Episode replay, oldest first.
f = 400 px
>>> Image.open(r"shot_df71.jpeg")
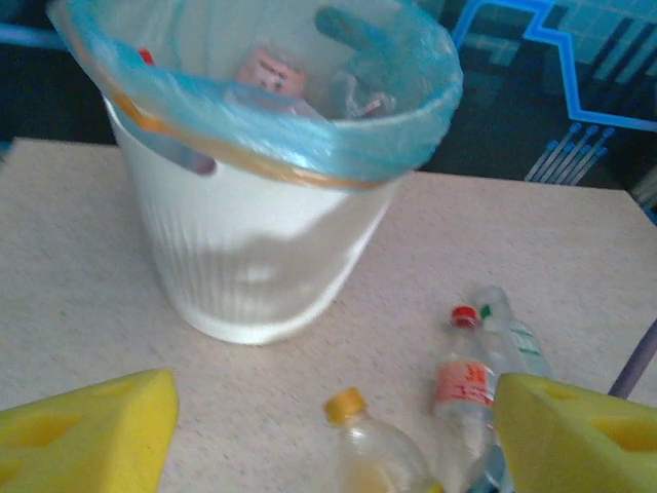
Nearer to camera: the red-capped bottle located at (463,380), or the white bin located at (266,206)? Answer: white bin
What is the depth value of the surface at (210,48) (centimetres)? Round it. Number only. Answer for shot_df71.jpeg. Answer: 38
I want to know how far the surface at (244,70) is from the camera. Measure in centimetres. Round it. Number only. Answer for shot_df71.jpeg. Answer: 41
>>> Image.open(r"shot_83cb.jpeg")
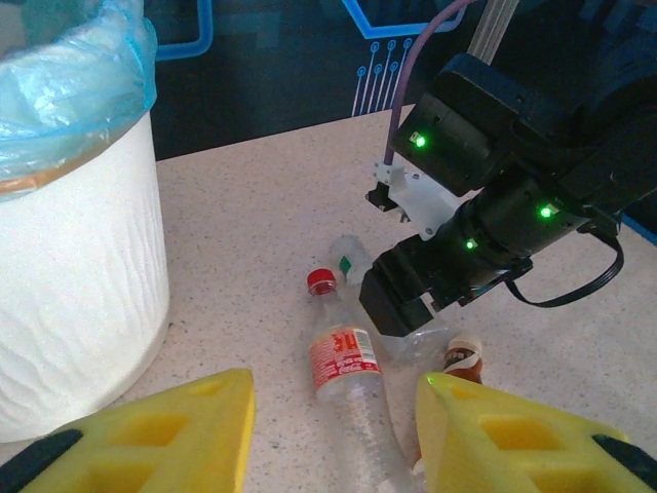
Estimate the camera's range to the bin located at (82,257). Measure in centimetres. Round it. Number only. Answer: 22
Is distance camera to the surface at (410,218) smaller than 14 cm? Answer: No.
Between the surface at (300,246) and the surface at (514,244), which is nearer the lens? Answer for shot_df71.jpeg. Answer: surface at (300,246)
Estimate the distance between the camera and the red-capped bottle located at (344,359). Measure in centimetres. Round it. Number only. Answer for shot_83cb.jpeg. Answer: 34
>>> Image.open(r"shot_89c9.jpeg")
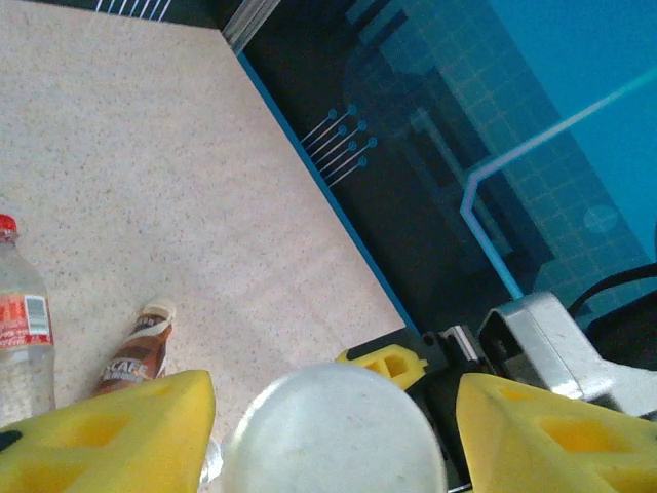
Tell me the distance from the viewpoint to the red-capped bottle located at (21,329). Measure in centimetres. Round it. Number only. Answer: 31
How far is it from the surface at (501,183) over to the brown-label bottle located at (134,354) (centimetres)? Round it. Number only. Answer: 59
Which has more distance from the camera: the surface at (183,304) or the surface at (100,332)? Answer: surface at (183,304)
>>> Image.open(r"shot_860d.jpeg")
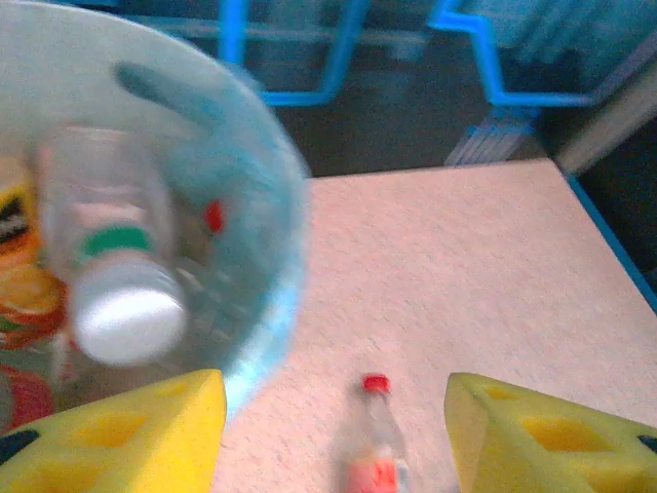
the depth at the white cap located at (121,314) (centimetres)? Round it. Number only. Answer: 15
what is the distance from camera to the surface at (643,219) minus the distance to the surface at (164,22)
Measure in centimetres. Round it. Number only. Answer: 35
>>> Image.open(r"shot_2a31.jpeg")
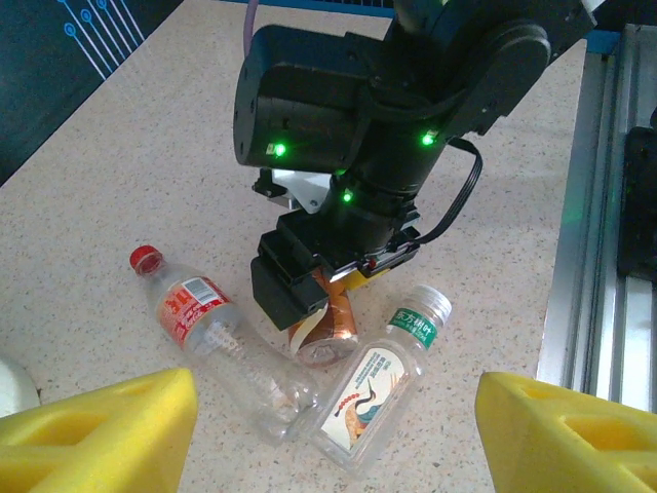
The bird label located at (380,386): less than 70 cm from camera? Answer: Yes.
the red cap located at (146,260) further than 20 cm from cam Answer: Yes.
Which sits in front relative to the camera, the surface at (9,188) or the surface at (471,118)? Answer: surface at (471,118)
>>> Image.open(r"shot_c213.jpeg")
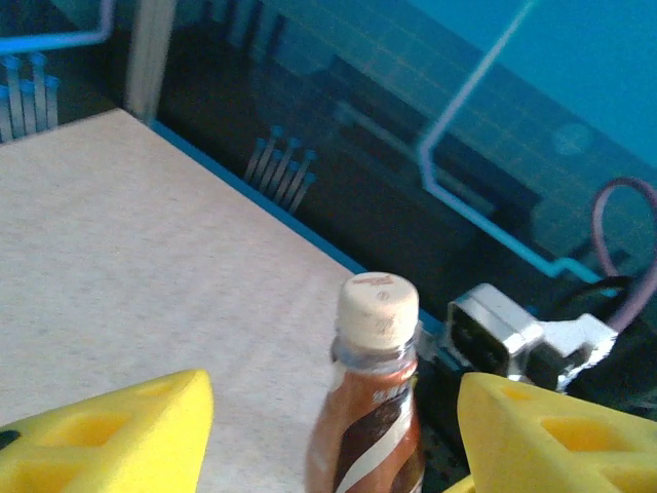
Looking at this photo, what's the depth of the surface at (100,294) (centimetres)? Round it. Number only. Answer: 51
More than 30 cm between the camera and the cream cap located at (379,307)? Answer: No.
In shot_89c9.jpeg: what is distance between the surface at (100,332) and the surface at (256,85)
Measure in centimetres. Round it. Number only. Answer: 59
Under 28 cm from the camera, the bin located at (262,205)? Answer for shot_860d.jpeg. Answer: Yes.
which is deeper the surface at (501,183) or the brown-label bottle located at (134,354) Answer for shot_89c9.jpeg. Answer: surface at (501,183)
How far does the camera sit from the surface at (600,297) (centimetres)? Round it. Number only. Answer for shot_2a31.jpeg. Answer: 37
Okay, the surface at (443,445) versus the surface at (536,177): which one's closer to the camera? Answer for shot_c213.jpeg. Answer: surface at (443,445)
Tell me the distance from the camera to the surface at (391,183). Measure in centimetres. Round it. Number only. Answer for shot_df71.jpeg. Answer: 27
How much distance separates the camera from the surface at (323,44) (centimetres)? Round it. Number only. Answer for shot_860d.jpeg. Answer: 41
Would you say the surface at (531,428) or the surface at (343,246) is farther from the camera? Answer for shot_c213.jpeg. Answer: surface at (343,246)
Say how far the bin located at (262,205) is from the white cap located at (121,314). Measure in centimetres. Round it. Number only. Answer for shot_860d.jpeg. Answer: 8
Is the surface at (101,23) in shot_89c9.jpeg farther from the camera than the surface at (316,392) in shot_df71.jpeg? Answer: Yes.
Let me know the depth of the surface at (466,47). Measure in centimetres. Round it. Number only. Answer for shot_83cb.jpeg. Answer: 78
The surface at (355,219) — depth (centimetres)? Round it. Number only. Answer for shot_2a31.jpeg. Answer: 26
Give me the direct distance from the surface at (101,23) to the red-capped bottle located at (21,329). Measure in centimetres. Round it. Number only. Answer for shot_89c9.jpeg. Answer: 49
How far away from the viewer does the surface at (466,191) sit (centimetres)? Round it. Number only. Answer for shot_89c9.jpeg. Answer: 70
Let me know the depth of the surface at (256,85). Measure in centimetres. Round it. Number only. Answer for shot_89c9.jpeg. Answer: 81
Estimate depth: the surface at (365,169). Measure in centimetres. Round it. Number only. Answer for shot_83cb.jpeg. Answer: 63
